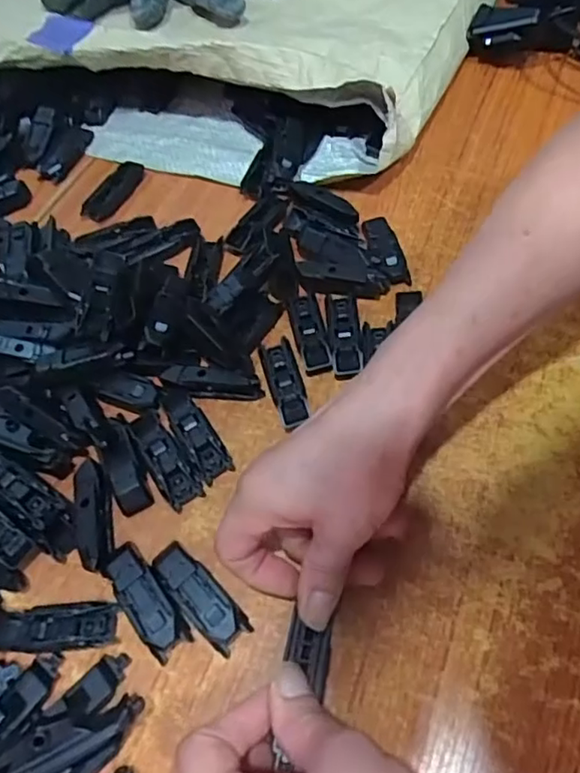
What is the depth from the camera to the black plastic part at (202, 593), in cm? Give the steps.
Opposite edges: (159, 553), (235, 642)
True size across the line of sight ≈ 6.4 cm
Size in pixels = √((235 - 159)² + (642 - 553)²) = 117 px
Focal length ≈ 600 px
Distance from the camera = focal length · true size / size in pixels = 600 · 6.4 / 117 = 32.8 cm
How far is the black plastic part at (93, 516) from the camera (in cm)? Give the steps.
Opposite edges: (90, 458), (95, 573)
True size across the line of sight ≈ 6.6 cm
Size in pixels = √((95 - 90)² + (573 - 458)²) = 115 px
Distance from the camera = focal length · true size / size in pixels = 600 · 6.6 / 115 = 34.4 cm
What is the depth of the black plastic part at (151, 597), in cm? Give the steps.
Opposite edges: (113, 552), (174, 649)
True size across the line of sight ≈ 6.2 cm
Size in pixels = √((174 - 113)² + (649 - 552)²) = 115 px
Distance from the camera = focal length · true size / size in pixels = 600 · 6.2 / 115 = 32.3 cm
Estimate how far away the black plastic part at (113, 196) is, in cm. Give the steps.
Opposite edges: (139, 164), (88, 219)
True size across the line of sight ≈ 6.5 cm
Size in pixels = √((139 - 88)² + (219 - 164)²) = 75 px
Distance from the camera = focal length · true size / size in pixels = 600 · 6.5 / 75 = 52.0 cm
